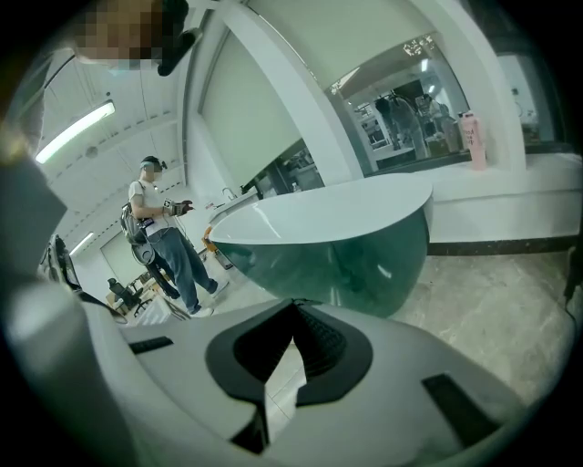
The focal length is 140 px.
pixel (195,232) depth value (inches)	185
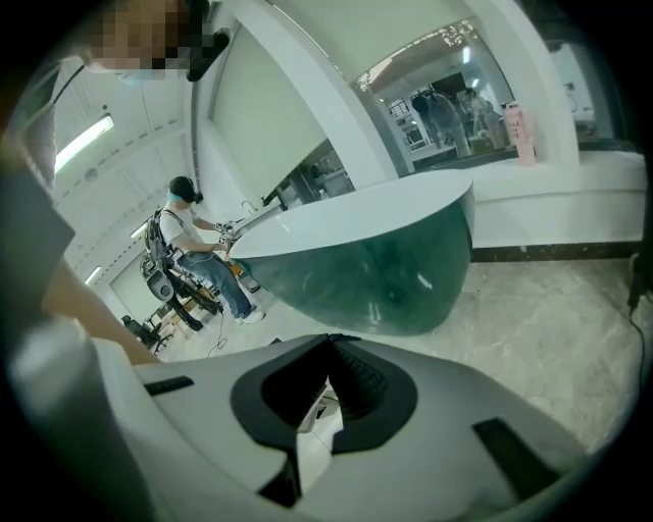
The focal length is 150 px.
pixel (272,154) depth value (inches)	51
